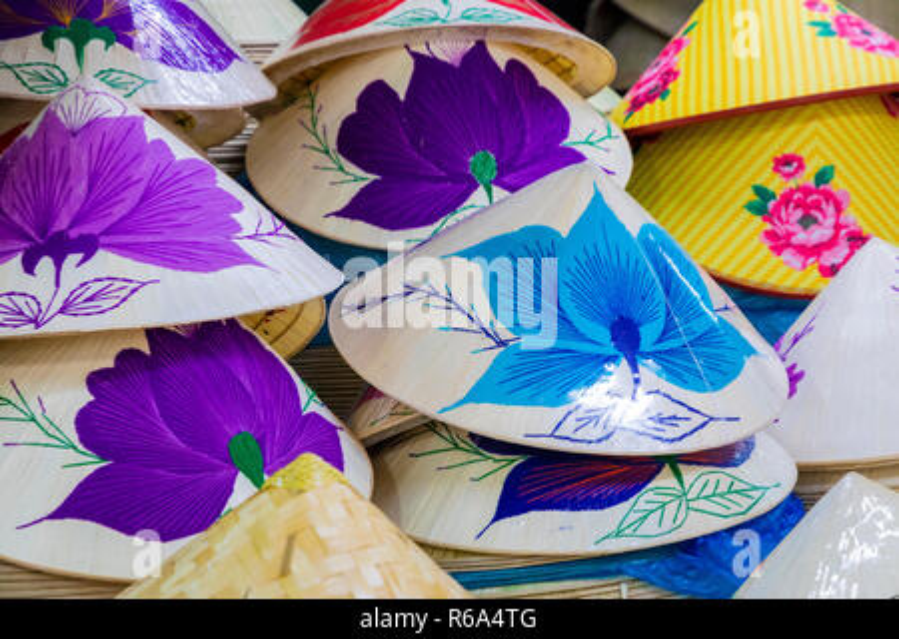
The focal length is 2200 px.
What's the distance from my viewpoint to the conical hat at column 562, row 328? (in centimetres) Digits only.
209
I need to know if the yellow conical hat at column 302, row 548 is closer than 220 centimetres to the camera.
yes
Estimate the distance from the camera to the hat with purple flower at column 424, row 140. (in centimetres) Digits only.
242
How far is the surface at column 828, row 546 from me, looking through this camera? (in centimetres) Digits only.
180
Estimate the camera's range to the surface at column 882, row 354. (in centimetres) Digits only.
230
Depth-wise, the surface at column 186, row 474 or the surface at column 524, row 30: which comes first?
surface at column 186, row 474
How much is the distance from the surface at column 186, row 474 to the yellow conical hat at column 302, row 548? (in centimetres) Digits only.
39
